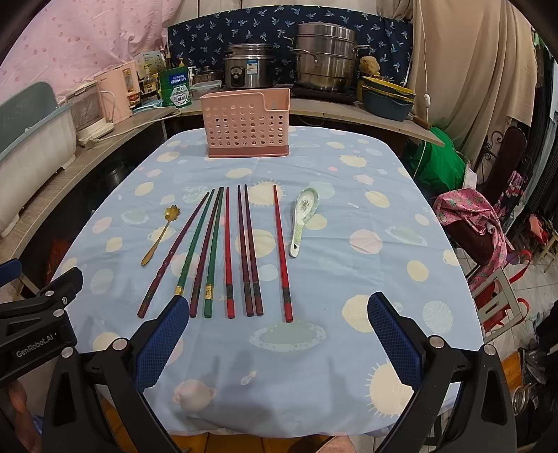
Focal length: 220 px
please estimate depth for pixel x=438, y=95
80.7 centimetres
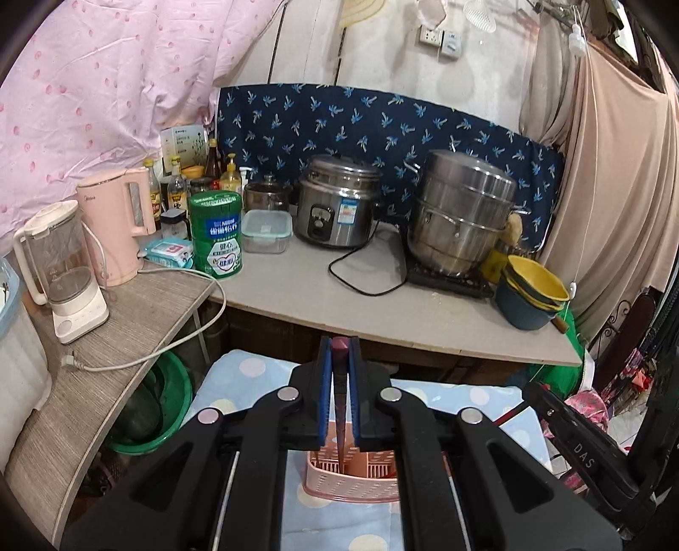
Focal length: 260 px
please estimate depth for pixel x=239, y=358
46.2 centimetres
